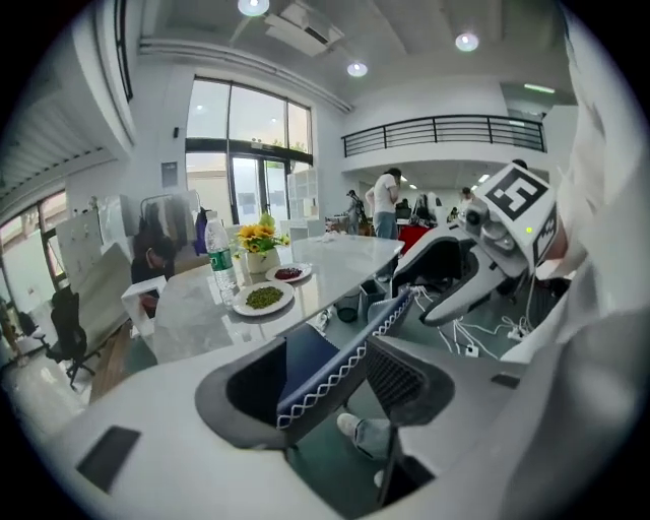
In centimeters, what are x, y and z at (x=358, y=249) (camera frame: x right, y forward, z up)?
(15.6, 78.0, 6.0)

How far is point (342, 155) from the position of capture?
502.3 cm

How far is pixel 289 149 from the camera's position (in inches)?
148.83

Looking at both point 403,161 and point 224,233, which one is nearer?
point 224,233

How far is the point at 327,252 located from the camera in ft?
2.47

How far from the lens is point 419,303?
1.49m

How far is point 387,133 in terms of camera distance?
12.654 feet

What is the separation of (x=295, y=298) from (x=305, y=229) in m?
3.09

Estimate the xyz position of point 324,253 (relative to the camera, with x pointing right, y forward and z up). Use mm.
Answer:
(-16, 733, 36)

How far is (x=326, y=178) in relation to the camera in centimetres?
467.6

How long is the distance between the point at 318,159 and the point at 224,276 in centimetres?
506.8

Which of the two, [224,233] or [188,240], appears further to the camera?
[188,240]

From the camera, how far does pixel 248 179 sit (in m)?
3.25

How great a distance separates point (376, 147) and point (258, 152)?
12.025 ft

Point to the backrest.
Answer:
(340, 355)

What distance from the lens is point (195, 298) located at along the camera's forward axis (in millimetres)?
363

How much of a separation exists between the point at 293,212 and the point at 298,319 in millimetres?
4001
